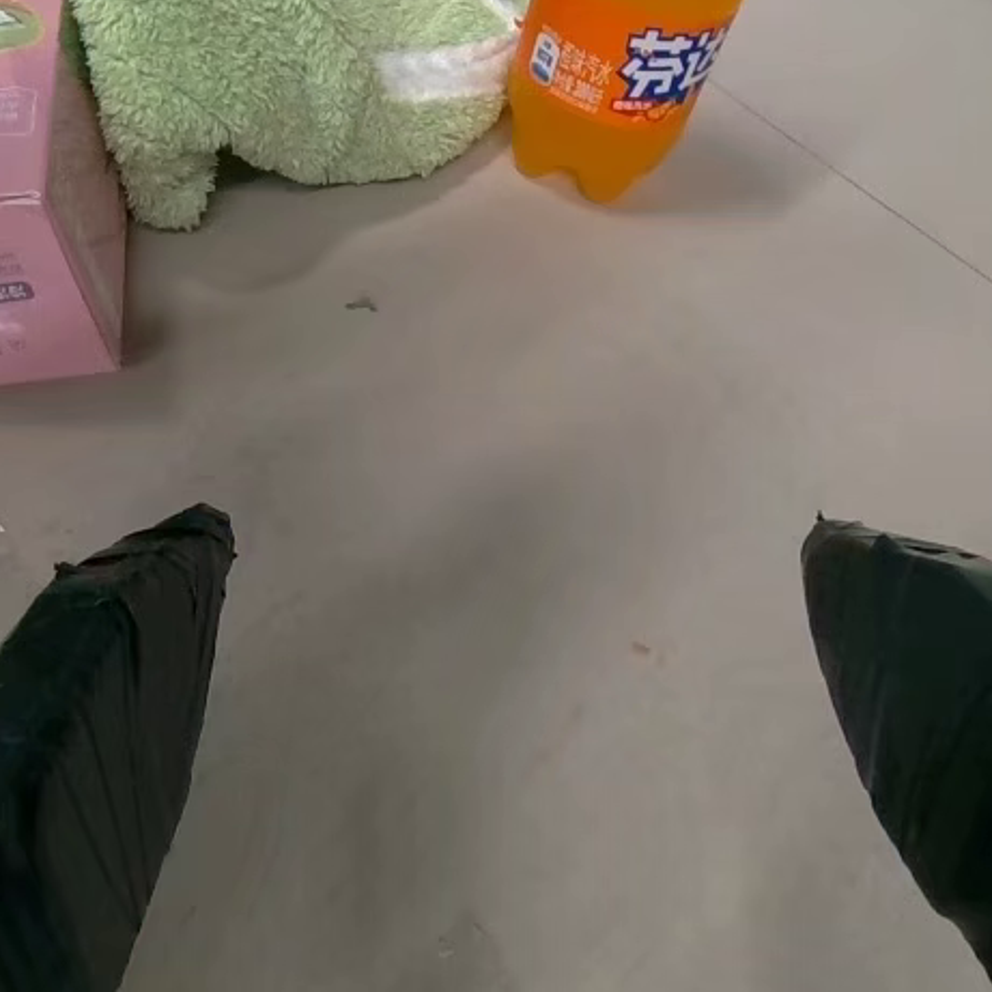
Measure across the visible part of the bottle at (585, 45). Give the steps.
True size ≈ 5.6 cm
Opposite edges: (523, 22), (700, 90)
Size in pixels = √((700 − 523)² + (90 − 22)²) = 190 px
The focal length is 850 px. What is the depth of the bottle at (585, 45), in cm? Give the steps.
Distance from the camera = focal length × true size / size in pixels = 850 × 5.6 / 190 = 25.1 cm
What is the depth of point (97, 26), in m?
0.20
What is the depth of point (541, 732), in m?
0.17
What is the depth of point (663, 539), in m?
0.21
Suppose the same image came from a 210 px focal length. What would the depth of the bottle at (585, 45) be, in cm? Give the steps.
Distance from the camera = focal length × true size / size in pixels = 210 × 5.6 / 190 = 6.2 cm
